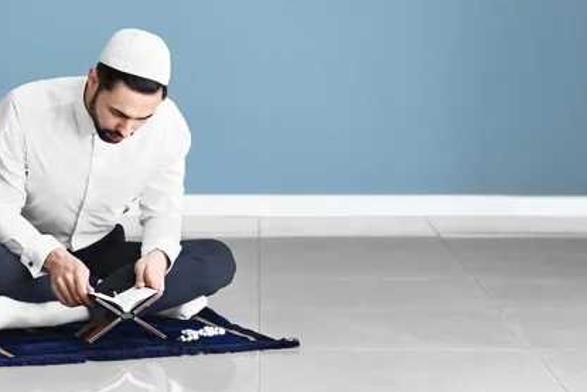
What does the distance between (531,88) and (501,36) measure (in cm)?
28

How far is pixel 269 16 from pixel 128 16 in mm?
643

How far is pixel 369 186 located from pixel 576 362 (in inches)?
104

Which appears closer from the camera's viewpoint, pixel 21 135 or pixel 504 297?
pixel 21 135

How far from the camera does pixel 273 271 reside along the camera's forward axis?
13.8 ft

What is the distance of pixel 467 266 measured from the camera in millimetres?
4350

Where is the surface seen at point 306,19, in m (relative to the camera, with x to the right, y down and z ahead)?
(0.06, -0.81, 5.47)

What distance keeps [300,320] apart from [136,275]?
0.56m

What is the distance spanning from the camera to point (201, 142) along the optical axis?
5.51 m

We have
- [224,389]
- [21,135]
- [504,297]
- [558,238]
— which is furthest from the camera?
[558,238]

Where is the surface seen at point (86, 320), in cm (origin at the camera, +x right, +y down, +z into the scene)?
(-57, 34, 329)

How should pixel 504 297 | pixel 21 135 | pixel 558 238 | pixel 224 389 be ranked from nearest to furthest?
pixel 224 389, pixel 21 135, pixel 504 297, pixel 558 238

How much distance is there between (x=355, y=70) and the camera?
217 inches

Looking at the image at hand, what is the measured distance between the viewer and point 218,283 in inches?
133

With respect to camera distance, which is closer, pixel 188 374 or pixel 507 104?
pixel 188 374

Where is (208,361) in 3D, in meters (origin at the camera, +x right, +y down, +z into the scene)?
(-0.21, 0.40, 2.94)

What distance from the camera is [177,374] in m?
2.83

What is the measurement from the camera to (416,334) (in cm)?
327

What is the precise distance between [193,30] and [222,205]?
0.82 meters

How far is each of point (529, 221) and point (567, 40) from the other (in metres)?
0.85

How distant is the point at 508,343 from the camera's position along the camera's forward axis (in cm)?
318

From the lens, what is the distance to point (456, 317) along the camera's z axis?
3487 mm

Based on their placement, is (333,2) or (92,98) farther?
(333,2)
